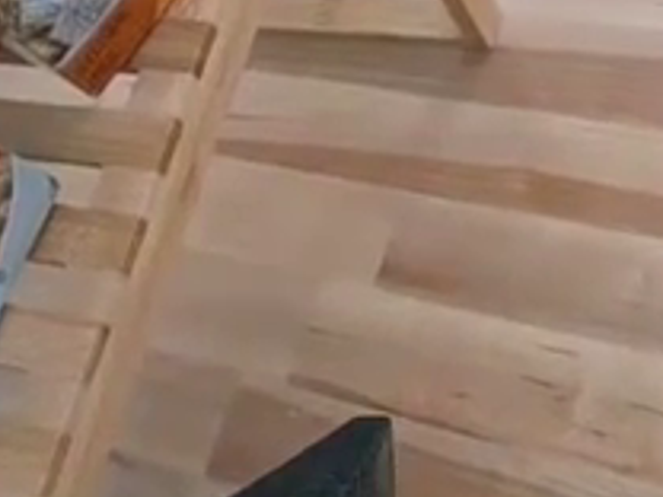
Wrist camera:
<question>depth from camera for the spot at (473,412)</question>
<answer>15.2 inches</answer>
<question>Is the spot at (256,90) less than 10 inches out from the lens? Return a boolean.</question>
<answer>False</answer>
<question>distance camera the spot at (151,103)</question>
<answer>10.9 inches</answer>
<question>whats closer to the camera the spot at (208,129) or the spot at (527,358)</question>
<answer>The spot at (208,129)</answer>
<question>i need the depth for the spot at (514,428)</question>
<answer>14.9 inches</answer>
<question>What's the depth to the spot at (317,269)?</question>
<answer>17.4 inches</answer>
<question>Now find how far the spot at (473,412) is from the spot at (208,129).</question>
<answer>6.5 inches</answer>
